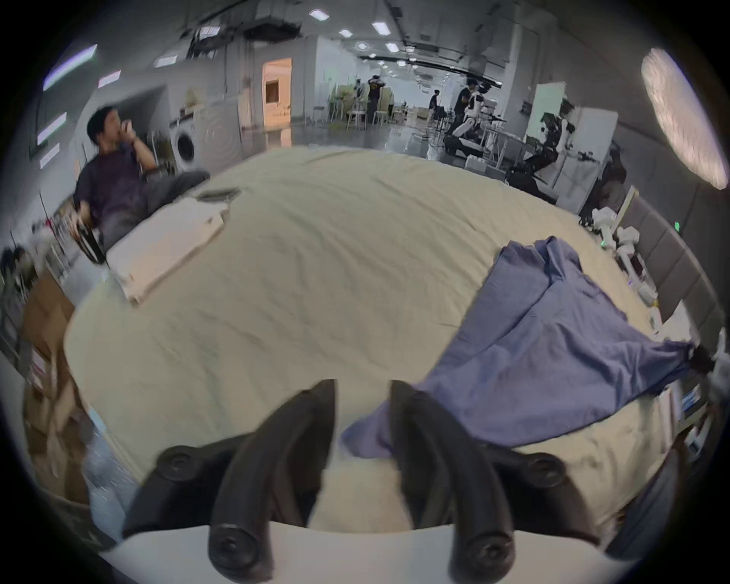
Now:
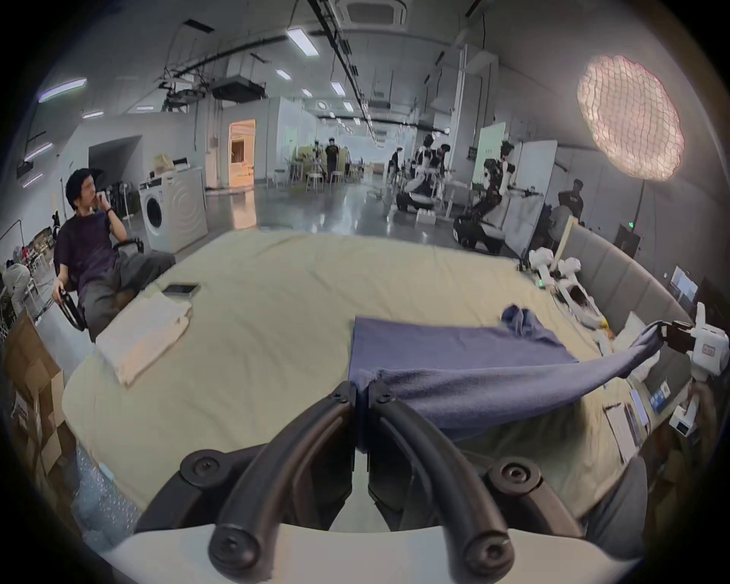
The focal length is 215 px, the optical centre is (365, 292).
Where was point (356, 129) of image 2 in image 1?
[399, 71]
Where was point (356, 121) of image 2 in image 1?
[400, 63]
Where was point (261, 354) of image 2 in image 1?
[320, 251]
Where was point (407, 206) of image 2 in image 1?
[456, 150]
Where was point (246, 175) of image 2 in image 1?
[282, 114]
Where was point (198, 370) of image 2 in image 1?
[231, 271]
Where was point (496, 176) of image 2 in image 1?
[554, 132]
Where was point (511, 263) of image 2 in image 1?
[573, 216]
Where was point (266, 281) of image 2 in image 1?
[322, 184]
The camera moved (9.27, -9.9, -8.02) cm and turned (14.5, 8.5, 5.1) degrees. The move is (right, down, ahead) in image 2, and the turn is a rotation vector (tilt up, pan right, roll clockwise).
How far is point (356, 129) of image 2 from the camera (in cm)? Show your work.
Same point in image 1: (399, 71)
Lens distortion: too large to triangulate
Estimated depth ≈ 551.3 cm
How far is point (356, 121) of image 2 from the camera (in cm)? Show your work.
Same point in image 1: (400, 63)
Lens distortion: too large to triangulate
Estimated depth ≈ 536.9 cm
